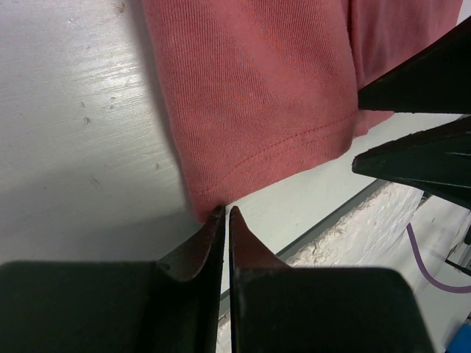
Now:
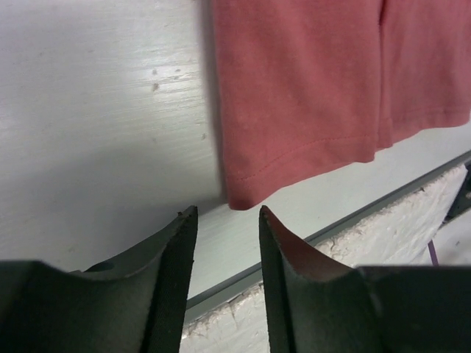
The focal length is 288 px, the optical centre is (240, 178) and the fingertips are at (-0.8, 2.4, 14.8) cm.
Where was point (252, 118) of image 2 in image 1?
[203, 124]
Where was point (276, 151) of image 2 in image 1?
[241, 156]
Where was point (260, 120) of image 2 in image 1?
[215, 125]
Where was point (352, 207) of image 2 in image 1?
[331, 207]
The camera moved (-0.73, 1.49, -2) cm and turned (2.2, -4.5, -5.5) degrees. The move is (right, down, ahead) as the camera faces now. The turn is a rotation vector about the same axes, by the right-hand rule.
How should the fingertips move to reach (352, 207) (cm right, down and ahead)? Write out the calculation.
In image 1: (331, 207)
Lens distortion: small
With the camera's turn undone = (331, 207) rotated by (-2.2, 4.5, 5.5) degrees = (353, 229)
Shift in y = 229 - 207 = 22 px
Pixels from centre = 229 - 178 = 51 px
Depth = (focal length × move down - pixels from centre × move ahead) / shift = (288 × 1.49 - 51 × (-2)) / 22 = (429.12 - (-102)) / 22 = 531.12 / 22 = 24.1 cm
Right of the camera = (x - centre x) × depth / focal length = (352 - 240) × 24.1 / 288 = 9.4 cm
Down from the camera = (y - centre y) × depth / focal length = (207 - 178) × 24.1 / 288 = 2.4 cm
From the fingertips = (right, down, depth) - fingertips = (9.4, 2.4, 24.1) - (-0.8, 2.4, 14.8) = (10.2, 0.0, 9.3) cm
Would closing now pinch that exact spot? no
